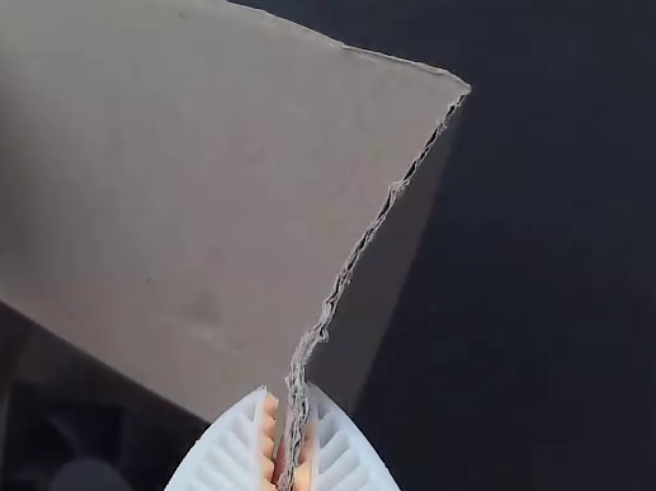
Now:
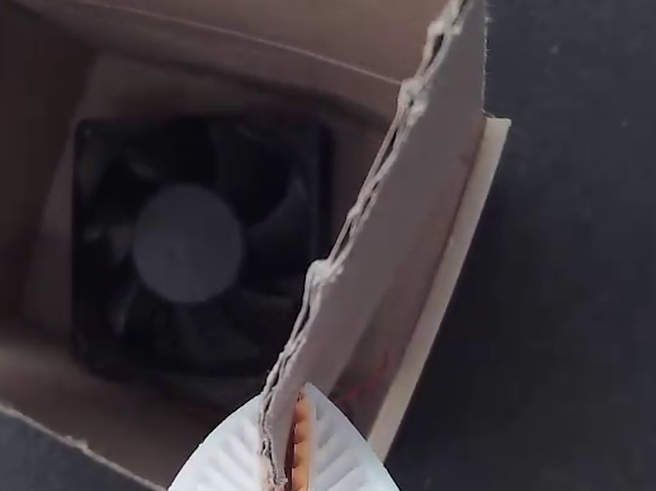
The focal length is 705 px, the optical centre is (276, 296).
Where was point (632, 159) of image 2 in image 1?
[506, 393]
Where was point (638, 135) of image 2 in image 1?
[514, 369]
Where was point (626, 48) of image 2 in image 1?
[506, 285]
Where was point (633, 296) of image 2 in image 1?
out of view
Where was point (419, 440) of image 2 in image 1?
out of view
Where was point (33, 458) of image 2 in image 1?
out of view
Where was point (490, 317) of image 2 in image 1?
out of view
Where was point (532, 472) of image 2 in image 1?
out of view
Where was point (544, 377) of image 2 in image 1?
out of view
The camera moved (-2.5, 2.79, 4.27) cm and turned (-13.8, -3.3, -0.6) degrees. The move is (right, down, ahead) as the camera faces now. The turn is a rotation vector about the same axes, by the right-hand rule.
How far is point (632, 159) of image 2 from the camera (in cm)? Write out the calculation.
Same point in image 1: (506, 393)
Lens distortion: too large to triangulate
Depth ≈ 23.3 cm
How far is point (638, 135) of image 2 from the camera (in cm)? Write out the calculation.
Same point in image 1: (514, 369)
Lens distortion: too large to triangulate
Depth ≈ 23.2 cm
